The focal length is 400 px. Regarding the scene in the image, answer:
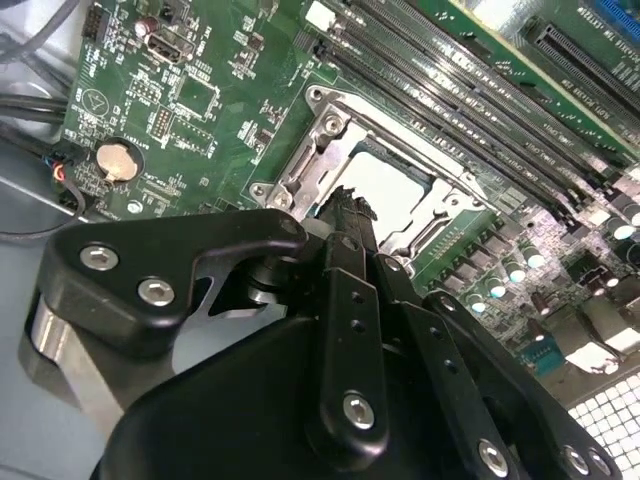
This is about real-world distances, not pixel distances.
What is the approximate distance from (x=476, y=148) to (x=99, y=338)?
16.5cm

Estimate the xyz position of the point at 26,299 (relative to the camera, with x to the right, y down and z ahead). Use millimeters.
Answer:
(-124, 26, 166)

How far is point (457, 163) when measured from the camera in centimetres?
18.5

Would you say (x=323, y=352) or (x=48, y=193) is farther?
(x=48, y=193)

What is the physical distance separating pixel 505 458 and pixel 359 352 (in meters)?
0.030

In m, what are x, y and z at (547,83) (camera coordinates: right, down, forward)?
(0.078, -0.052, 0.133)

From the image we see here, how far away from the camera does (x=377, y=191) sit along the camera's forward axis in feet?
0.616

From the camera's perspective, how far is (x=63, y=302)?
0.066 metres

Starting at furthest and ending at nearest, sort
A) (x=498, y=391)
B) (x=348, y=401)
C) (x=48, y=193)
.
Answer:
(x=48, y=193)
(x=498, y=391)
(x=348, y=401)

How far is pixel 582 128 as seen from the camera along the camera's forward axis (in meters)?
0.155

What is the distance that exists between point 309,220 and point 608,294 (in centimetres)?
18.7

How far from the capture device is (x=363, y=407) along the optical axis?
0.064 meters

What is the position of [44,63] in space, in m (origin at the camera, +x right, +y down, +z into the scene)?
(-0.132, -0.084, 0.189)

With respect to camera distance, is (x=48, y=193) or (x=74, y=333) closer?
(x=74, y=333)

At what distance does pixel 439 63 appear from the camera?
15.9 cm

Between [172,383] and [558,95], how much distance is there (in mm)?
148

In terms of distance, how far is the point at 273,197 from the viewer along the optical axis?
0.198 meters

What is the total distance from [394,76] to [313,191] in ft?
0.204

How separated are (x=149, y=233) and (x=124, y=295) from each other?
0.019 m

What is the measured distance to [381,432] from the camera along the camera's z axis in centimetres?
6.1

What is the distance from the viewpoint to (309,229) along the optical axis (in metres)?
0.126

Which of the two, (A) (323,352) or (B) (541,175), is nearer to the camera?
(A) (323,352)

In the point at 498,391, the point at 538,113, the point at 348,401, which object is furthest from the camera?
the point at 538,113
